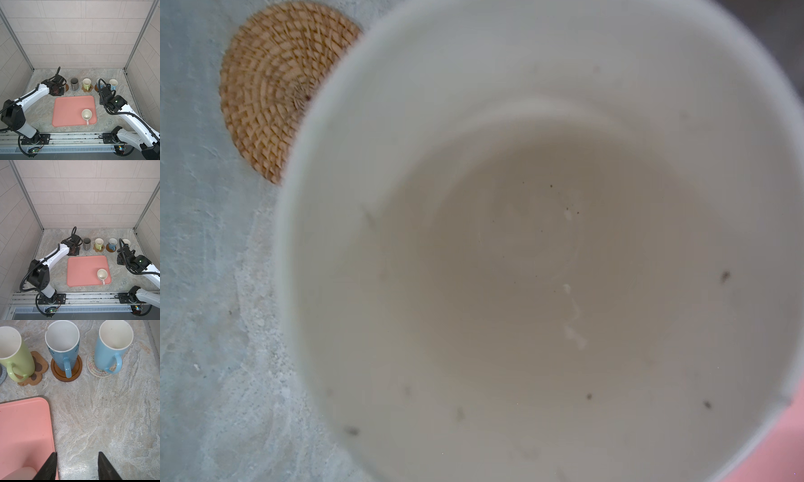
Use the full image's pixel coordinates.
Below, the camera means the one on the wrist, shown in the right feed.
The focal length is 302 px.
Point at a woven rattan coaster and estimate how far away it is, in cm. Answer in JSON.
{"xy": [274, 84], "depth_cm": 19.1}
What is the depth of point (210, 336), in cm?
21.3
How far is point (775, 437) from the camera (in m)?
0.229
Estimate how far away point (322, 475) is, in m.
0.227
